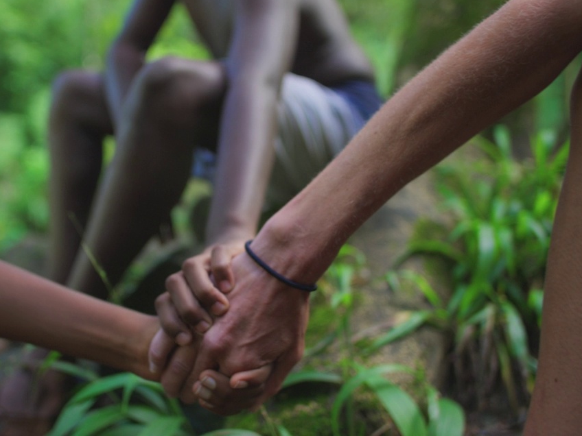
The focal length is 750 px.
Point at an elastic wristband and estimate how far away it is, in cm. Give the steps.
Location: (276, 273)
Opposite edges: (243, 248), (312, 291)
Span in the image = √((312 - 243)² + (291 - 248)²) = 81 px
Actual span ≈ 6.3 cm
Distance from the camera = focal length × actual span / span in the image = 750 × 6.3 / 81 = 58.3 cm
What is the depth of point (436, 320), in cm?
80.5
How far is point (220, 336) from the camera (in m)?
0.59
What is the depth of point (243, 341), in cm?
58.6
